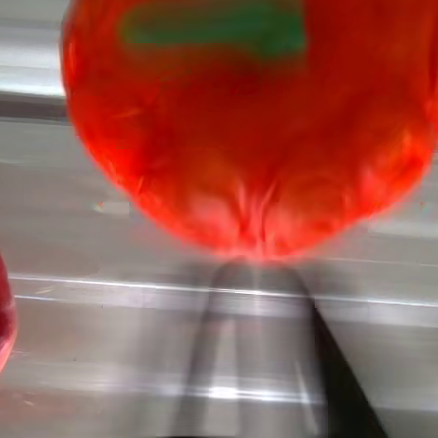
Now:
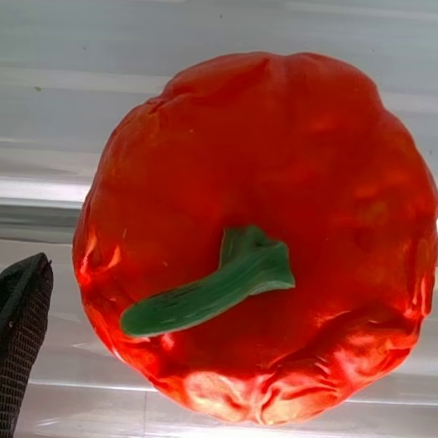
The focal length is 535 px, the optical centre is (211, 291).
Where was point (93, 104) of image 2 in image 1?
out of view
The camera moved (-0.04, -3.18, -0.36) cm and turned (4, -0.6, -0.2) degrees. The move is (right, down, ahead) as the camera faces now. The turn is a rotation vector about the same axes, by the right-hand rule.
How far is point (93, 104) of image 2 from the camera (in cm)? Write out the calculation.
Match in image 1: out of view, so can't triangulate
Estimated depth ≈ 16.2 cm
